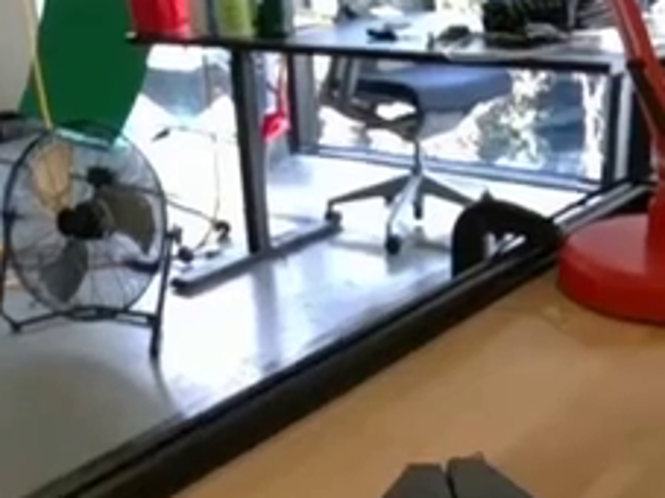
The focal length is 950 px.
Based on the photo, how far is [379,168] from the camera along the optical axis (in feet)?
13.35

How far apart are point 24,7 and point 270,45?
8.965 ft

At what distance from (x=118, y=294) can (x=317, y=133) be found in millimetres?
1698

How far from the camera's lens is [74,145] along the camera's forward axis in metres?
2.89

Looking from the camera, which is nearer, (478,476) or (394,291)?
(478,476)

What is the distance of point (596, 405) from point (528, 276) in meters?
0.18

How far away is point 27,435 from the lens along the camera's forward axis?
2281mm

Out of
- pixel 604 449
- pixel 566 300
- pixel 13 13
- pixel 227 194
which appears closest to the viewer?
pixel 604 449

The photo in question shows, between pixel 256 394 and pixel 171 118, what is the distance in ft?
12.79

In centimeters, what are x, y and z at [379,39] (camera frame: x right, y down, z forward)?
(12.0, -52.3, 245.7)

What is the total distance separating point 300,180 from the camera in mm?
4056

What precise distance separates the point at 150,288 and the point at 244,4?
2.820 feet

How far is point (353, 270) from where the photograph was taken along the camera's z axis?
10.628 ft

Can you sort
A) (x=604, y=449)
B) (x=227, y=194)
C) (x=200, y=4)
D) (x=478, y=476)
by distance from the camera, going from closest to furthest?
(x=478, y=476) → (x=604, y=449) → (x=200, y=4) → (x=227, y=194)

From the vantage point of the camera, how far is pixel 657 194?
24.51 inches

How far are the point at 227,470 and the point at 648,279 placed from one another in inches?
11.37

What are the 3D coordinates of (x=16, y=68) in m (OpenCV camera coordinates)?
(-1.580, -0.889, 4.874)

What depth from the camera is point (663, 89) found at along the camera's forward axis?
2.040ft

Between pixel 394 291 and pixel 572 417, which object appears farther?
pixel 394 291

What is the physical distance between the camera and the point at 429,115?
10.635 ft

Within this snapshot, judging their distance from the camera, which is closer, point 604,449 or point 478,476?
point 478,476

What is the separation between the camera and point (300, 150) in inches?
170.77

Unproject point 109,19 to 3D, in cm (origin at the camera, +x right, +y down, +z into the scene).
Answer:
(-96.5, -98.8, 425.4)
